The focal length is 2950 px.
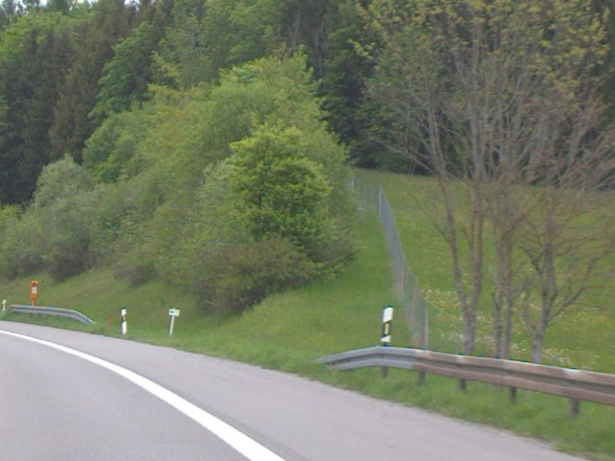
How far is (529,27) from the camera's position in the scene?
61.6m

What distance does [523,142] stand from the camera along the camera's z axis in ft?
203

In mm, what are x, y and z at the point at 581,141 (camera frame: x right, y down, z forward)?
(5477, -1756, 59464)

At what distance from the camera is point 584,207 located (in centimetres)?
5991

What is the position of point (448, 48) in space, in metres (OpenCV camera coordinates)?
(2.95, -3.79, 62.37)

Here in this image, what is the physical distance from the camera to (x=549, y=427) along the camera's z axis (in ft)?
107

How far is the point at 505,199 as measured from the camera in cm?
6298

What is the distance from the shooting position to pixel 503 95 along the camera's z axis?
62.8m

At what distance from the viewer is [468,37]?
196 feet

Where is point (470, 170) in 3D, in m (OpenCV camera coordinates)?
(3.45, -1.26, 63.29)

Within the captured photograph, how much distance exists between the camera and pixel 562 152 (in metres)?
62.3

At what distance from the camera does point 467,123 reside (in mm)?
62172
